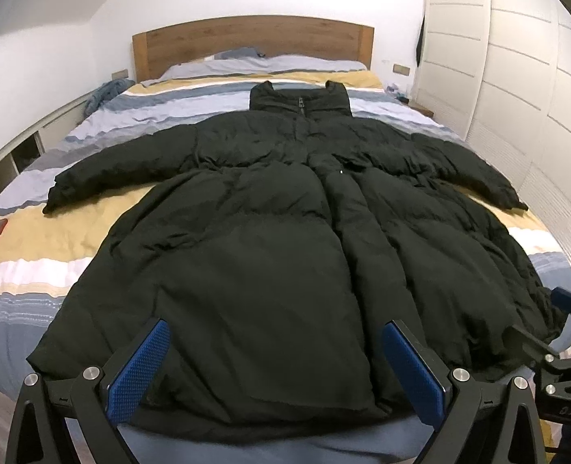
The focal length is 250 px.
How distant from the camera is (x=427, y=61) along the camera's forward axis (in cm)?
146.0

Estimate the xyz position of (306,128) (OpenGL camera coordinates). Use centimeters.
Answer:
(5.0, 23.8, -53.7)

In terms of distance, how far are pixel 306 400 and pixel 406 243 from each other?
16.6 centimetres

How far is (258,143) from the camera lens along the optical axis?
0.408 metres

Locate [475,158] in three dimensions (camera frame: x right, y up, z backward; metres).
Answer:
(0.479, 0.193, -0.477)

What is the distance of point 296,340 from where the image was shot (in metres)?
0.152

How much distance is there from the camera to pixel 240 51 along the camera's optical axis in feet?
4.693

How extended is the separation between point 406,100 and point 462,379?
210.1cm

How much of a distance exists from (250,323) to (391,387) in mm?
109

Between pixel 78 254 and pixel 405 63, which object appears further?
pixel 405 63

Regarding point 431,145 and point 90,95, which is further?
point 90,95

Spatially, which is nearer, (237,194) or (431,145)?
(237,194)

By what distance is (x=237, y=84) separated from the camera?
1.145m

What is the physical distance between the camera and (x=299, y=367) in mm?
141

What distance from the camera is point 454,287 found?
0.593 feet

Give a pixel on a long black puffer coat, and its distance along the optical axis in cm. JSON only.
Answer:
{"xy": [271, 247], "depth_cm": 20.9}

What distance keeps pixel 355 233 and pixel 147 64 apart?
6.898 feet

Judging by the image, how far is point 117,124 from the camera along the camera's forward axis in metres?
0.725

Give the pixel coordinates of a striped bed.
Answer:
(46,235)
